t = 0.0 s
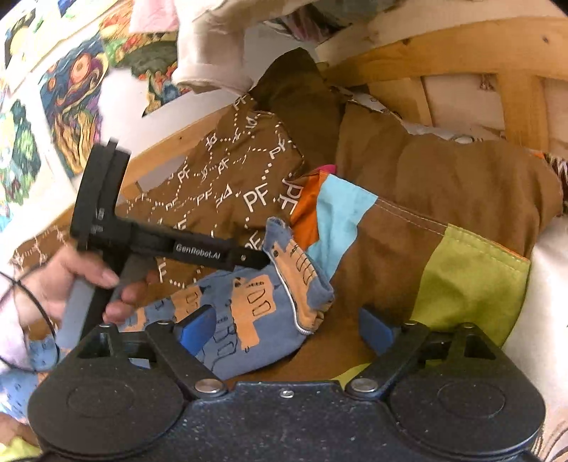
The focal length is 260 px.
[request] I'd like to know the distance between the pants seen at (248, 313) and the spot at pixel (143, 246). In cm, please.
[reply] 10.3 cm
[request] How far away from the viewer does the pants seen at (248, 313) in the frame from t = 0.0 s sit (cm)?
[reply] 21.5 cm
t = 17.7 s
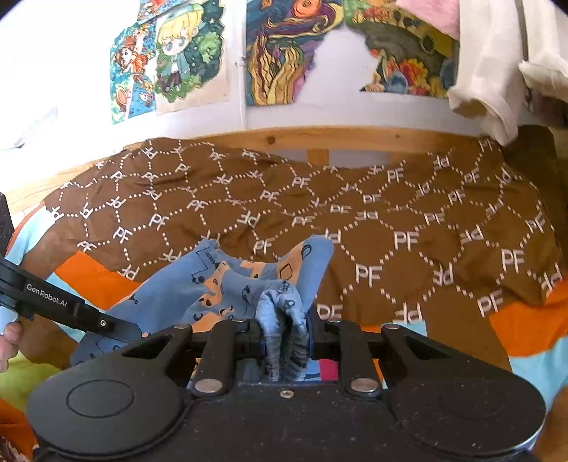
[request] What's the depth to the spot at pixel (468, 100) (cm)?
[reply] 25.3 cm
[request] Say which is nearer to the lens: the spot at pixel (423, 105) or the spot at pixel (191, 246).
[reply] the spot at pixel (191, 246)
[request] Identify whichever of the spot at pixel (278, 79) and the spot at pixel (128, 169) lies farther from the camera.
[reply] the spot at pixel (278, 79)
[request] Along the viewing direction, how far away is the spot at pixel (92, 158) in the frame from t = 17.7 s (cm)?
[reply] 83.4 cm
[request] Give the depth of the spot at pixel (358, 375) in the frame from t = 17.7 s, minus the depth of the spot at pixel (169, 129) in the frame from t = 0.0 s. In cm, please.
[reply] -52.9 cm
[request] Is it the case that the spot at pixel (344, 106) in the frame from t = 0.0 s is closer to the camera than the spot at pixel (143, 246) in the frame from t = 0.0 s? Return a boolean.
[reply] false
